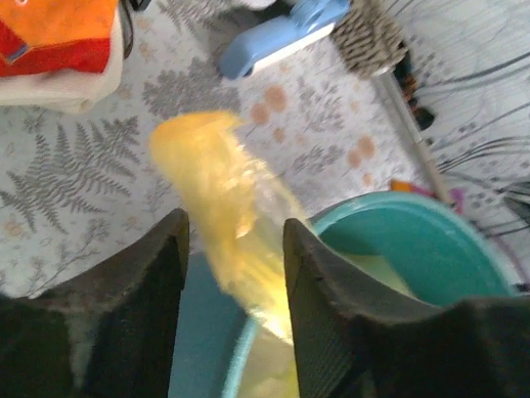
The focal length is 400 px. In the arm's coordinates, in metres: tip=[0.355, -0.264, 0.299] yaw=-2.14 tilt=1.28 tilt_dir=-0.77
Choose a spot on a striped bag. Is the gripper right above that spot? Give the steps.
Striped bag: pixel (13, 9)
Where the gripper would land: (71, 269)
Offset right in the picture ≈ -0.092 m
Offset up in the picture ≈ 0.211 m
Picture right, in the arm's axes = (cos(yaw), sin(yaw)) = (cos(-2.14), sin(-2.14)) = (-0.539, -0.842)
Picture up, in the arm's axes = (-sin(yaw), cos(yaw)) = (0.842, -0.539)
Move = offset right × picture right + offset up × picture up = -0.092 × (-0.539, -0.842) + 0.211 × (0.842, -0.539) = (0.227, -0.036) m
Target = tip + move = (0.355, -0.264) + (0.227, -0.036) = (0.582, -0.300) m
Distance to move = √(0.227² + (-0.036)²) = 0.230 m
Lined up (within 0.02 m)? 0.230 ≥ 0.02, so no
